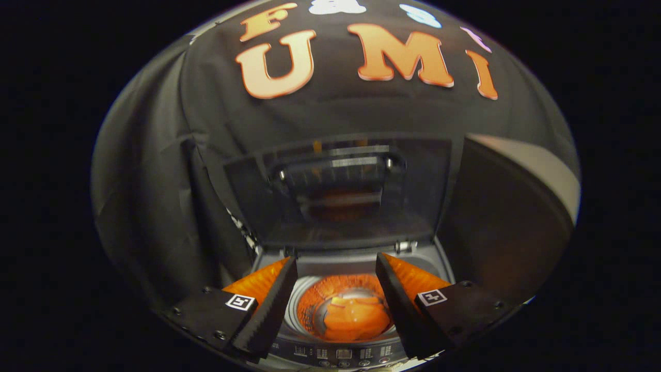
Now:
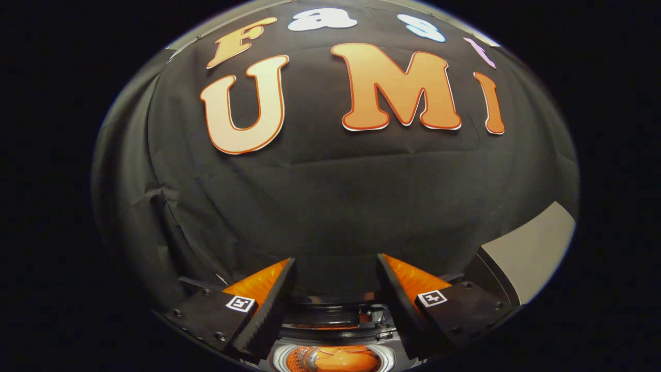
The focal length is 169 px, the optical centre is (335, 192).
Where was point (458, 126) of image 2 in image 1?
[451, 83]
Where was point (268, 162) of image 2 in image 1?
[298, 101]
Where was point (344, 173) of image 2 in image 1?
[360, 110]
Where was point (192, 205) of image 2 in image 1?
[221, 148]
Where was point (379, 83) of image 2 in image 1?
[385, 50]
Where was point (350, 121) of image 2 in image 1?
[365, 73]
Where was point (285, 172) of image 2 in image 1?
[312, 109]
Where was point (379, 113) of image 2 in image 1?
[386, 69]
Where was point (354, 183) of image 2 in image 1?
[368, 118]
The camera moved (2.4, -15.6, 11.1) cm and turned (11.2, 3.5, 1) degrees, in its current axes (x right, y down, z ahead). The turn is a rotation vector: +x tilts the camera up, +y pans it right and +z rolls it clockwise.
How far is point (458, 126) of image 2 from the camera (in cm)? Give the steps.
In image 1: (451, 83)
Lens distortion: too large to triangulate
Estimated depth ≈ 37.3 cm
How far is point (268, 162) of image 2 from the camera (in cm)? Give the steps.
In image 1: (298, 101)
Lens distortion: too large to triangulate
Estimated depth ≈ 44.4 cm
